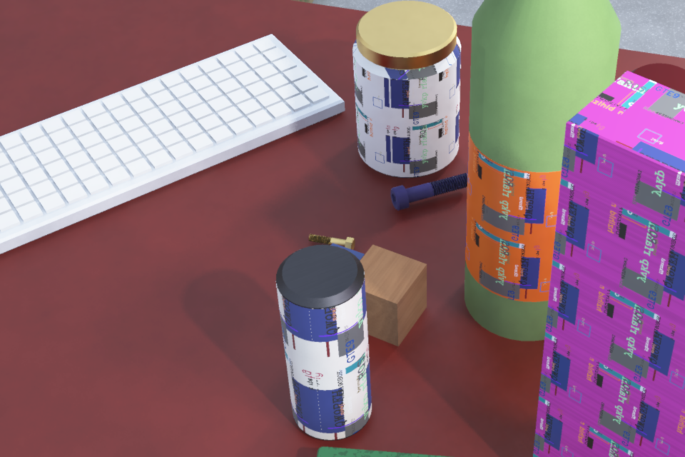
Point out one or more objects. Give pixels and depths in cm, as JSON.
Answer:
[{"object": "cube", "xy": [393, 293], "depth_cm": 80.0}, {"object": "bolt", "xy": [426, 191], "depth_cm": 92.3}]

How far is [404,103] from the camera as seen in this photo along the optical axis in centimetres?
89.7

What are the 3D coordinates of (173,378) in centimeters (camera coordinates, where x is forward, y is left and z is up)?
(81.2, 11.8, -10.4)

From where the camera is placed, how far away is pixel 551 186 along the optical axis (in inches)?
28.46

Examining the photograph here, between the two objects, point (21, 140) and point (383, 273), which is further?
point (21, 140)

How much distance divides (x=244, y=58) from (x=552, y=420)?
1.708ft

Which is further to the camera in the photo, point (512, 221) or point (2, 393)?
point (2, 393)

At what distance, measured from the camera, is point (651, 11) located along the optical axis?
8.456 ft

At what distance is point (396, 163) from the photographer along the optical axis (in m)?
0.94

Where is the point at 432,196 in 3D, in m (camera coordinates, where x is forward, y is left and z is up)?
(0.929, -0.071, 0.025)

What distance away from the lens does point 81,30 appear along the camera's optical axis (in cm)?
114.6

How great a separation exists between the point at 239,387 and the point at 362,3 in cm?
196.5

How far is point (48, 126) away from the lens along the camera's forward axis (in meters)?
1.00

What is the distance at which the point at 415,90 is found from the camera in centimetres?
88.9

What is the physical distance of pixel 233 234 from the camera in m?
0.92

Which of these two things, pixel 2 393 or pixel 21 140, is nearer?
pixel 2 393

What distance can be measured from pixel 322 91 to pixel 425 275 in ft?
0.85

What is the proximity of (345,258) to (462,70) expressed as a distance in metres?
0.41
